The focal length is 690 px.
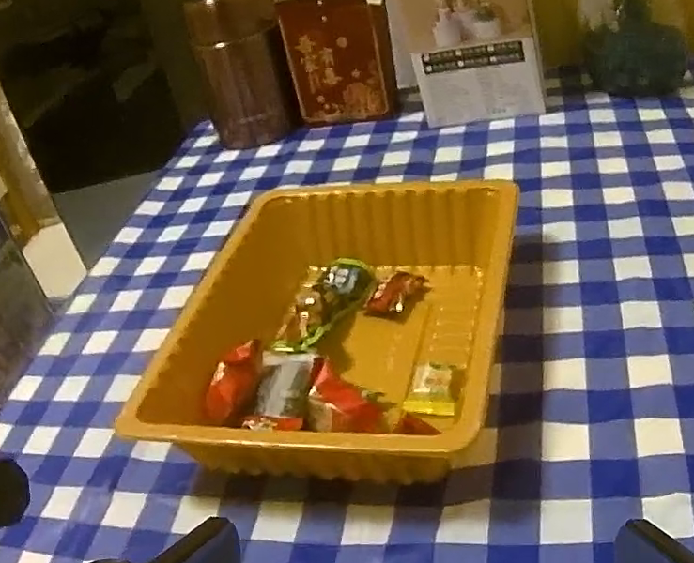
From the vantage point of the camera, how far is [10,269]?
3.564 ft

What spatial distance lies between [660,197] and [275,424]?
0.38 meters

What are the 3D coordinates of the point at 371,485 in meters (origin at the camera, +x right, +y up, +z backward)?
(0.013, -0.119, -0.397)

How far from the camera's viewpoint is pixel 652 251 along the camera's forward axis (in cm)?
50.9

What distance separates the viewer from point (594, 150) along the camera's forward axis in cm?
65.8

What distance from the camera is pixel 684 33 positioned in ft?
2.25

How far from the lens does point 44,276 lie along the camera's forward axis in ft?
4.38

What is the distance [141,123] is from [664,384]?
918 millimetres

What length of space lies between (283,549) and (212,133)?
0.67m

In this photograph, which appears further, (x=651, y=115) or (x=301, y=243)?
(x=651, y=115)

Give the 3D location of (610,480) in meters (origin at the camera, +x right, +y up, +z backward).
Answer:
(0.144, -0.108, -0.353)

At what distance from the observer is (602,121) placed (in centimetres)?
70.4

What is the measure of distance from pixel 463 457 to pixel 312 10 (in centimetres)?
56.1

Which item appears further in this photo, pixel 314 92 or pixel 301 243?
pixel 314 92

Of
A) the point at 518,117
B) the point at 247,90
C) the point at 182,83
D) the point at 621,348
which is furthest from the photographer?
the point at 182,83

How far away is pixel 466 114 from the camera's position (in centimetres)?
76.8

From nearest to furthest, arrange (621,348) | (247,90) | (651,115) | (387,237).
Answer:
(621,348), (387,237), (651,115), (247,90)

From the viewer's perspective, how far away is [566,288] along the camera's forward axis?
19.71 inches

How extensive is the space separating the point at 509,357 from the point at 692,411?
0.13 m

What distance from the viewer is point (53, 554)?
1.336ft

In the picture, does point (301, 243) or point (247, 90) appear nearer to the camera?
point (301, 243)

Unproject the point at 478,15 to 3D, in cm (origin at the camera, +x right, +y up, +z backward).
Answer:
(13.1, 28.3, -69.3)

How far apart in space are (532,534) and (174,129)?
90.9cm
